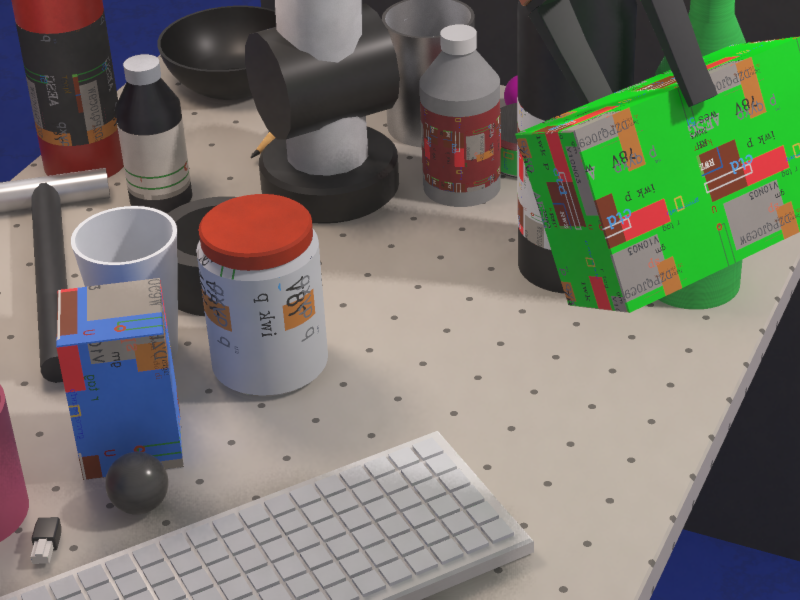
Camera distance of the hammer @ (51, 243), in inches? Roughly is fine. 55 inches
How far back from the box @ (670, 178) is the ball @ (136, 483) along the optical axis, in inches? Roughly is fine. 8 inches
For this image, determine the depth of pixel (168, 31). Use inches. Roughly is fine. 65 inches
